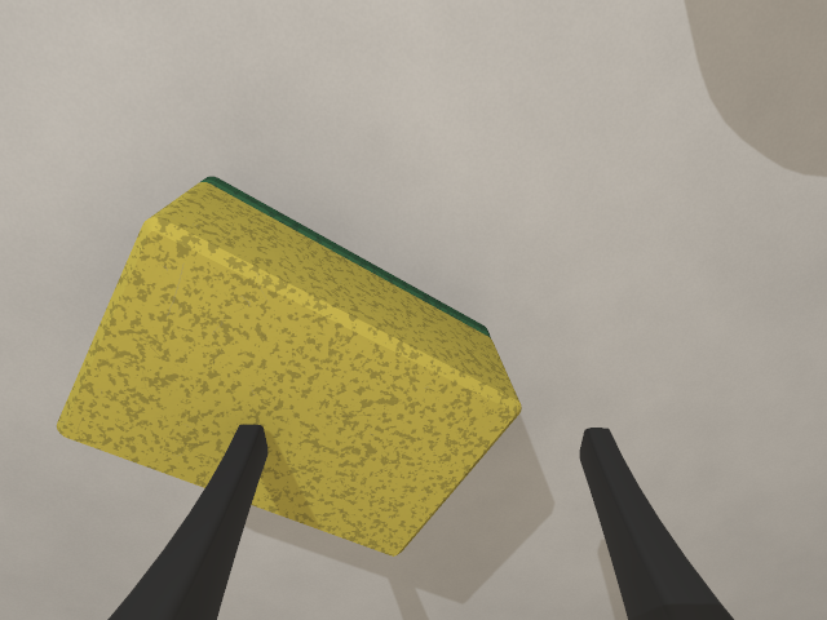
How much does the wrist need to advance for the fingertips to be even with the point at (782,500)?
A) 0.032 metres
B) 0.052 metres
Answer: B)
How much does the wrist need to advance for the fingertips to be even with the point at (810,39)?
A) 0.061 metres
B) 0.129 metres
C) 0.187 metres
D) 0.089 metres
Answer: A)
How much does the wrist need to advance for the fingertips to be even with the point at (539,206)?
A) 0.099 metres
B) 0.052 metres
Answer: B)
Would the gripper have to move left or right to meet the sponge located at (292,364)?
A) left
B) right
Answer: A)
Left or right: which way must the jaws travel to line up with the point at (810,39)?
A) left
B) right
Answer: B)
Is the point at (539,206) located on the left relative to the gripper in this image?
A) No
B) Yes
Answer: A)
